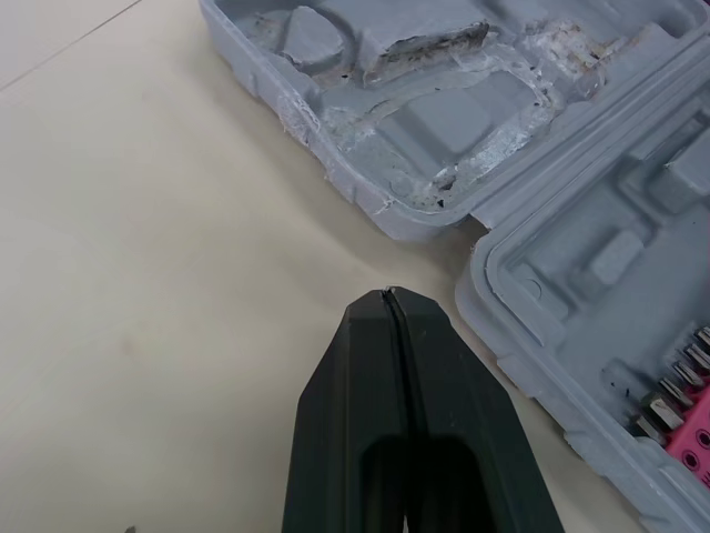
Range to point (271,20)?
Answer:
About 6.3in
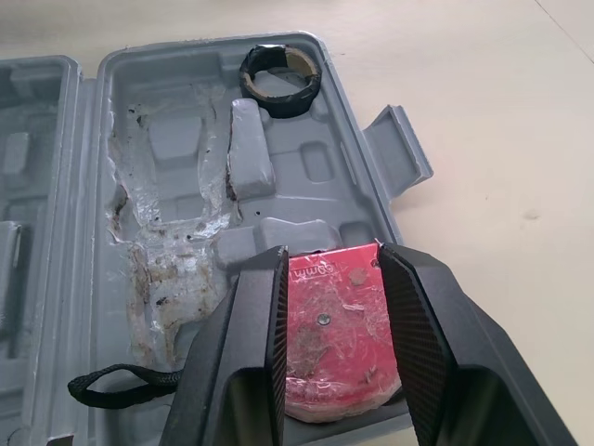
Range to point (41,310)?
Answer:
About 5.0in
